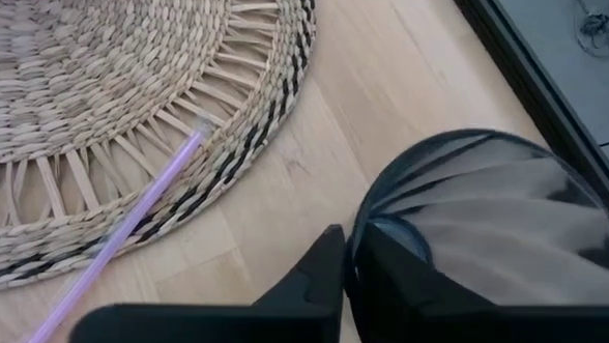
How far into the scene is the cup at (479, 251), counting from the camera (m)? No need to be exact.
0.12

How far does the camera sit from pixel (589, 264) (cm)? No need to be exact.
11

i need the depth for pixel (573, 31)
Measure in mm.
1602

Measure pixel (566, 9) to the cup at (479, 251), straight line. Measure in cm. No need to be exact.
214

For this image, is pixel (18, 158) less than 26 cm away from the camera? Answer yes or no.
Yes.

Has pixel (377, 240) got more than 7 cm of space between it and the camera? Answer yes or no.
Yes.

